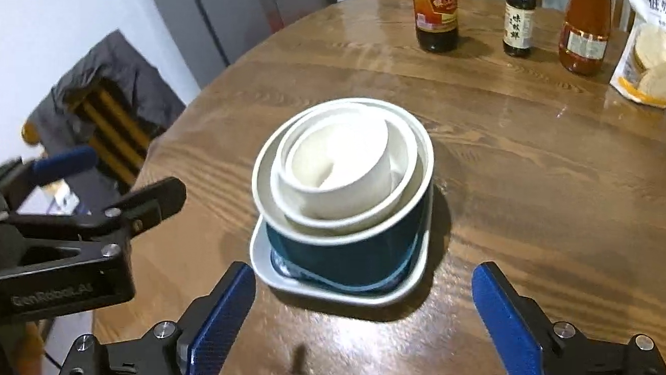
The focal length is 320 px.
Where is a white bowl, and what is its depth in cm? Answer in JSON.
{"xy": [274, 216], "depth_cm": 21.5}
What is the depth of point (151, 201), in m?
0.114
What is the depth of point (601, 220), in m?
0.229
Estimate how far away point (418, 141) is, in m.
0.229
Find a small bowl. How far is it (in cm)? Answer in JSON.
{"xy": [336, 172], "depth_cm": 22.3}
